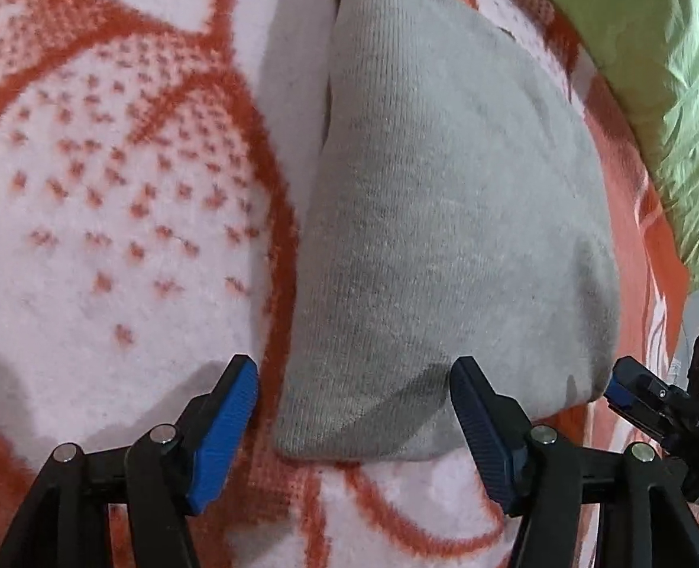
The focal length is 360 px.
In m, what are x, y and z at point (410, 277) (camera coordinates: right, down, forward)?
(0.023, -0.002, 0.138)

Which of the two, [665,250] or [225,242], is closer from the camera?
[225,242]

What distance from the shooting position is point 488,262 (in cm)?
16.1

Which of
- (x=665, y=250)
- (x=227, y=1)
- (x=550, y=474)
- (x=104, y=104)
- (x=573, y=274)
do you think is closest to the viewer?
(x=550, y=474)

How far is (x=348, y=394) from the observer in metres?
0.131

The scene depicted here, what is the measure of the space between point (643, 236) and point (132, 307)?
81.7 cm

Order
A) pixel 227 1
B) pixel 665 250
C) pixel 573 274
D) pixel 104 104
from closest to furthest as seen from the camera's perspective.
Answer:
1. pixel 104 104
2. pixel 227 1
3. pixel 573 274
4. pixel 665 250

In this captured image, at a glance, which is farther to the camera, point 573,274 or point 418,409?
point 573,274

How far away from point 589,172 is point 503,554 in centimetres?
34.0

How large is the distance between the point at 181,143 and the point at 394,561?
0.814 ft

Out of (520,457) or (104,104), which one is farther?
(104,104)

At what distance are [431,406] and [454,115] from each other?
0.448ft

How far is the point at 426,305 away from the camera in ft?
0.468

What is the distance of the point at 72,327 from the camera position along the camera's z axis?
10.9cm

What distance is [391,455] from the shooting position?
0.141 m

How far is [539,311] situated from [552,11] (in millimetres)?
458

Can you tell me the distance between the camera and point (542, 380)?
197 mm

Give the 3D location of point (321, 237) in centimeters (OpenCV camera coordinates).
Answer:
(-1.1, -1.8, 14.5)

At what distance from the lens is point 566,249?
212 millimetres

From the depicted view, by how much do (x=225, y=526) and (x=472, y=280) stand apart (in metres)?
0.155

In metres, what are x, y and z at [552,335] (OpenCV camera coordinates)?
(0.127, 0.034, 0.202)

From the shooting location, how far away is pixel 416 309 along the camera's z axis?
0.140 meters

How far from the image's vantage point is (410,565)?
169mm
